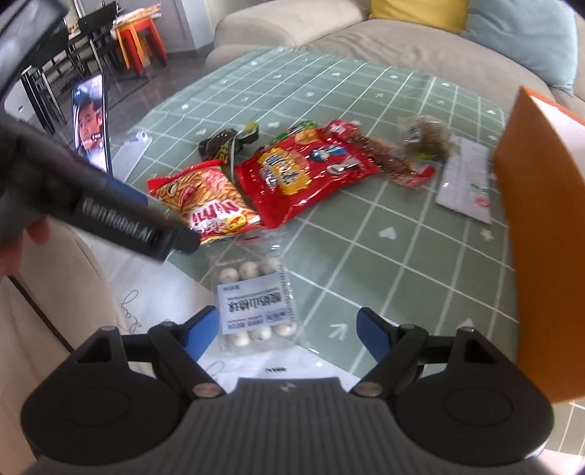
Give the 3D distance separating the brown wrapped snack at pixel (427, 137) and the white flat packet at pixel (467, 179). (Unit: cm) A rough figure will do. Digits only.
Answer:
6
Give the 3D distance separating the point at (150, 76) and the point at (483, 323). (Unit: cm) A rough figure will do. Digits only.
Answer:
263
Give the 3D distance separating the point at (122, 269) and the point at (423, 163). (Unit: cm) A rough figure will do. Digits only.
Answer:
34
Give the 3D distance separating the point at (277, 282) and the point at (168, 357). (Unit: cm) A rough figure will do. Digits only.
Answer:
13
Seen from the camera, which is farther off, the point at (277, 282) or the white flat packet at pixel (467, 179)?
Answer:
white flat packet at pixel (467, 179)
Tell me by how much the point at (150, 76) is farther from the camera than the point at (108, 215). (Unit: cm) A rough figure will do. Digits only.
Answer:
172
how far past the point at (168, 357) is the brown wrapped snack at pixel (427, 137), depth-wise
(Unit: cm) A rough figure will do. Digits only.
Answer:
19
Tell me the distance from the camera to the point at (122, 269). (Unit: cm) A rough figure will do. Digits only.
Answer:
24
